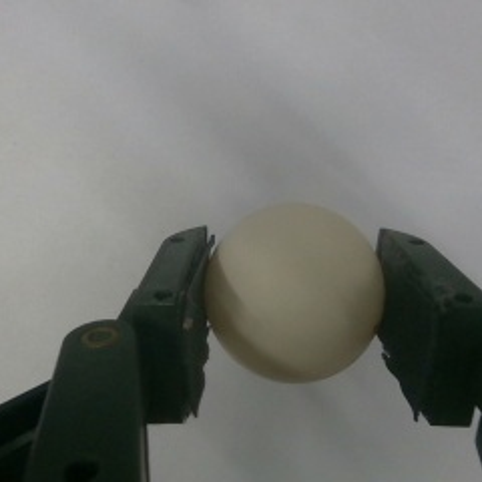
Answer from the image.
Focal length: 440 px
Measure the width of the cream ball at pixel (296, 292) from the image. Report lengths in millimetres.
36 mm
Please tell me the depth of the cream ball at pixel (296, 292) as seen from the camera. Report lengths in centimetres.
8.1 cm
